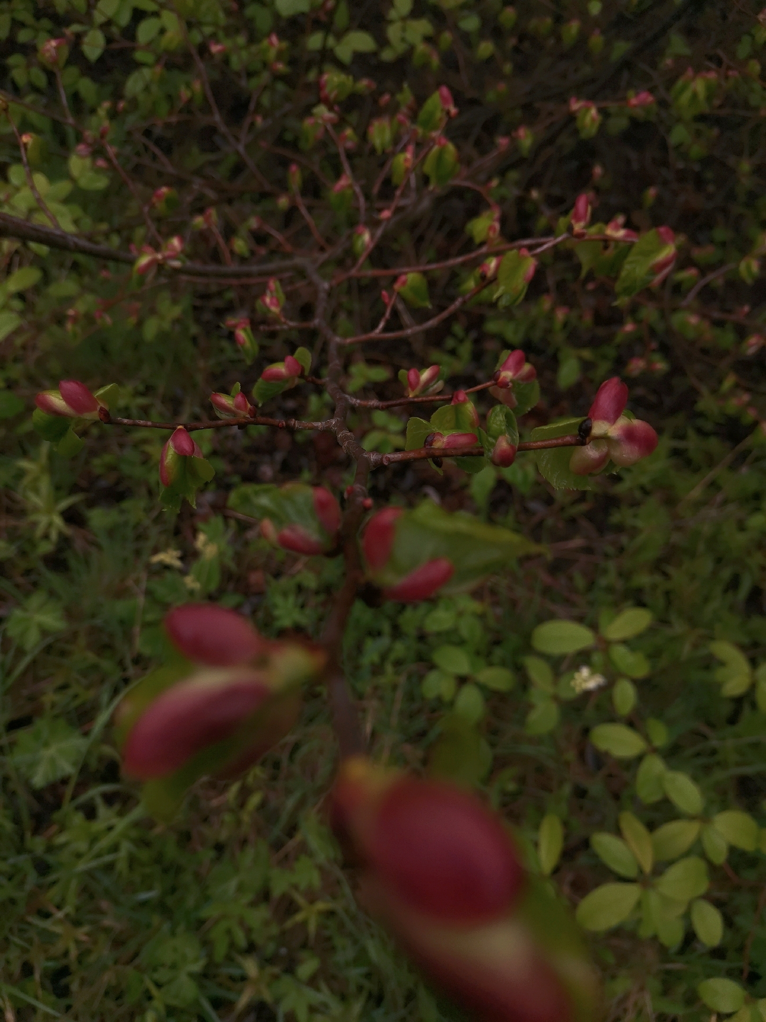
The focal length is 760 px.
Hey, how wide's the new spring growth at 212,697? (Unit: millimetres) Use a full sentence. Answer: Width-wise, the new spring growth at 212,697 comes in at 17 millimetres.
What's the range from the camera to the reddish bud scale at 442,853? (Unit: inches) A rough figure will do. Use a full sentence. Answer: Measured from the camera, the reddish bud scale at 442,853 is 3 inches away.
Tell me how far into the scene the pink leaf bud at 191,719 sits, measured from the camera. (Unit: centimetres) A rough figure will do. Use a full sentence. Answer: The estimated depth of the pink leaf bud at 191,719 from the camera is 7 centimetres.
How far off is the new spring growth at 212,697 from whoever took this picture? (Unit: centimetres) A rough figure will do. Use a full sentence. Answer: Measured from the camera, the new spring growth at 212,697 is 8 centimetres away.
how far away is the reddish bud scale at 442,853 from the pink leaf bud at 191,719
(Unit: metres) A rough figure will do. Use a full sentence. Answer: distance from the pink leaf bud at 191,719 to the reddish bud scale at 442,853 is roughly 0.03 metres
